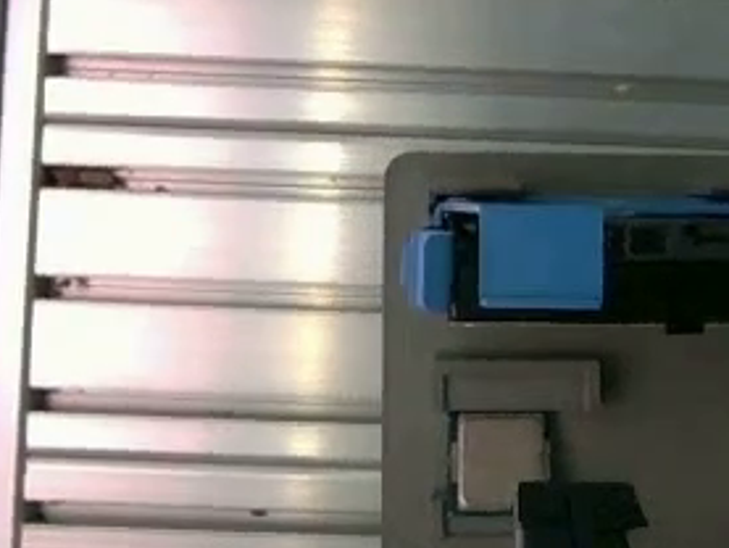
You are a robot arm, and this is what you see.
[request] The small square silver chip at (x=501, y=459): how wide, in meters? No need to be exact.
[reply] About 0.03 meters.
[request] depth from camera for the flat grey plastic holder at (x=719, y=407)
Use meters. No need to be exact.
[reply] The flat grey plastic holder at (x=719, y=407) sits about 0.37 meters away.
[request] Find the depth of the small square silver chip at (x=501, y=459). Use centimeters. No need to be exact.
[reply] About 36 centimeters from the camera.
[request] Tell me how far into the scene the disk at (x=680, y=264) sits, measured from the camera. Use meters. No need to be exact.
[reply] 0.22 meters, roughly.
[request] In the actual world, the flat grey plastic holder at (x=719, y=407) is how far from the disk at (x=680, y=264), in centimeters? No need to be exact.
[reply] I get 17 centimeters.
